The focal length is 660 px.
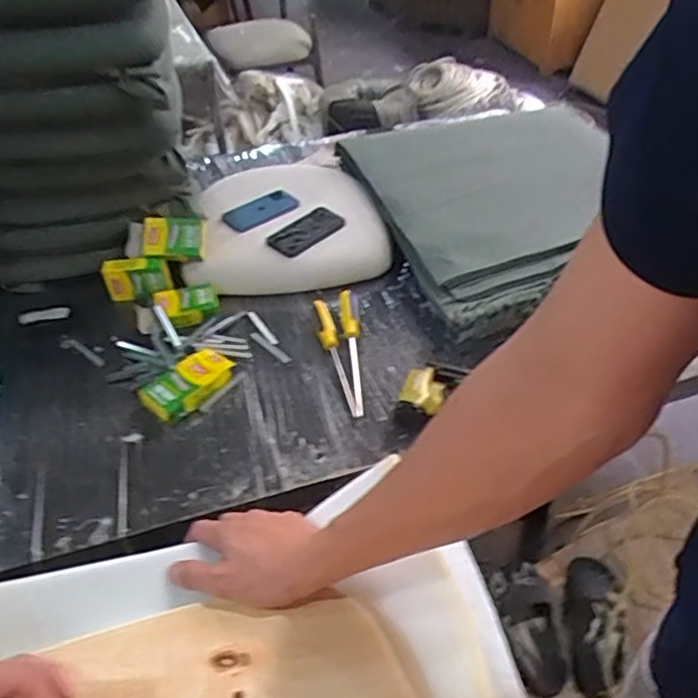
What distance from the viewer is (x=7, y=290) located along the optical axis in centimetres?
138.3

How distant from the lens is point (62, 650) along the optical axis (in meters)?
0.483

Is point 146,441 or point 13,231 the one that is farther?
point 13,231

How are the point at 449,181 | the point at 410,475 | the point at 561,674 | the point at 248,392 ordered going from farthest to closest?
the point at 449,181
the point at 561,674
the point at 248,392
the point at 410,475

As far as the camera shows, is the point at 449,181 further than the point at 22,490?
Yes

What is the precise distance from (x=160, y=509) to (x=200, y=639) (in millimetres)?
492

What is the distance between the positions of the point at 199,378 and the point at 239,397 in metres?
0.073

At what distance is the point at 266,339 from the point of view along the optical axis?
1.206 m

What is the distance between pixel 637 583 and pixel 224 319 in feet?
3.210

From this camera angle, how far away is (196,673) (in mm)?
473

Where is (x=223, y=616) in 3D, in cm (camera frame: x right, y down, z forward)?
(-9.6, 20.4, 50.4)

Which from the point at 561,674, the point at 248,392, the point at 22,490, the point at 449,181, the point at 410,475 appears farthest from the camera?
the point at 449,181

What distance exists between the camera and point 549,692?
122.5 centimetres

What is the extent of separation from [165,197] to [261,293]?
11.17 inches

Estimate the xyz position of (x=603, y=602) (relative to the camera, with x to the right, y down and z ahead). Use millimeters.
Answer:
(501, 499, 1301)

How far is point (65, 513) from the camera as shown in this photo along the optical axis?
0.956m

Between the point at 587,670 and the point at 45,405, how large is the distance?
1103 millimetres

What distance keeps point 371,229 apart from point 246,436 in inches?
20.87

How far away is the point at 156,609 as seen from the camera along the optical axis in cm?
54.2

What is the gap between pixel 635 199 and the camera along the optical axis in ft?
0.887

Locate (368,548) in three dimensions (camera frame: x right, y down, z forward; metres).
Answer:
(0.013, 0.137, 0.454)

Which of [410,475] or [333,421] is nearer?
[410,475]

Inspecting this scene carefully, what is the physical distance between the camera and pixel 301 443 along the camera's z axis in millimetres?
1049
